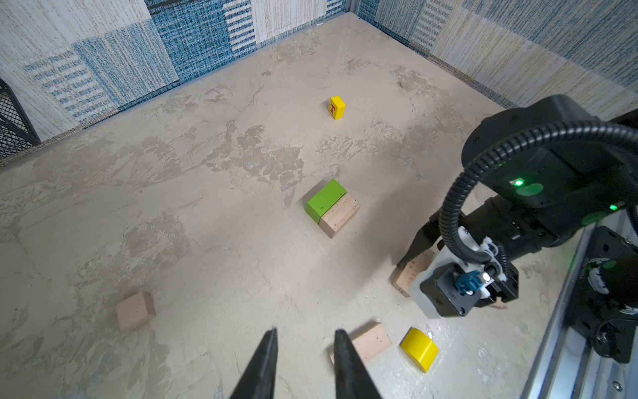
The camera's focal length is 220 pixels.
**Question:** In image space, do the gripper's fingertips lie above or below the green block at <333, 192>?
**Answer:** below

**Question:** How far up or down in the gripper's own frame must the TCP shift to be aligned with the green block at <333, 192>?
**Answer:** 6.6 cm down

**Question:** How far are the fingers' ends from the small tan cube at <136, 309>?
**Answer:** approx. 27.2 cm

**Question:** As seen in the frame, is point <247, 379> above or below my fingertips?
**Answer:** below

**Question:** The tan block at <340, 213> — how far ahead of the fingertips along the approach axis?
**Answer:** approx. 21.9 cm

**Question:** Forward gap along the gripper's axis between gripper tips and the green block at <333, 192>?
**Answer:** approx. 24.7 cm

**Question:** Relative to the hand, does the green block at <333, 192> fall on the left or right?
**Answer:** right

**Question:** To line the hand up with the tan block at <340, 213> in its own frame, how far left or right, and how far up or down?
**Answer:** 5.3 cm right and 8.6 cm down

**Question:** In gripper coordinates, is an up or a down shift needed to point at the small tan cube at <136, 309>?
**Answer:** down

